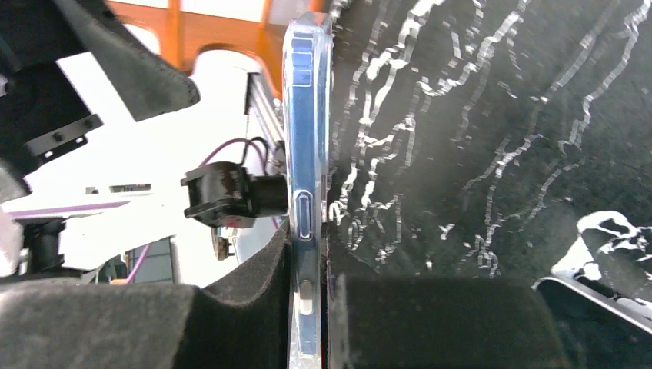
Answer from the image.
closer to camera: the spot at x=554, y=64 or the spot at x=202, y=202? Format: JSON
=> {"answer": "spot at x=554, y=64"}
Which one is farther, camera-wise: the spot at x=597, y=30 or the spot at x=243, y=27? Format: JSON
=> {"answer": "spot at x=243, y=27"}
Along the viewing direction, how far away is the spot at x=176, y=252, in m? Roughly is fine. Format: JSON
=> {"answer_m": 2.44}
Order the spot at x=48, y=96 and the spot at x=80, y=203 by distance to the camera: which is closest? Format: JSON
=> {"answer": "spot at x=48, y=96"}
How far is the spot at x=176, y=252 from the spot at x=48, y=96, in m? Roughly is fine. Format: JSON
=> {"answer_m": 2.48}
